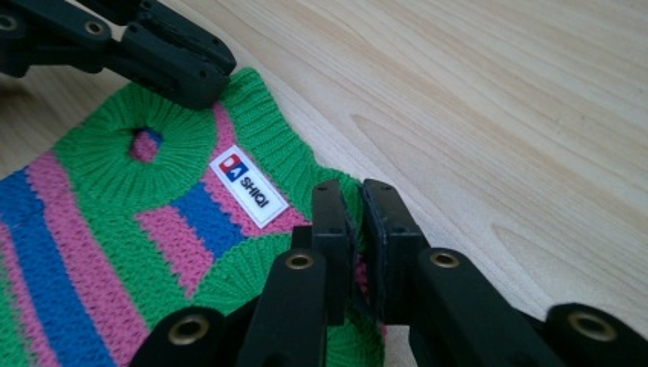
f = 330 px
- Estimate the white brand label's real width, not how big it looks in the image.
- Close to 0.5 inches.
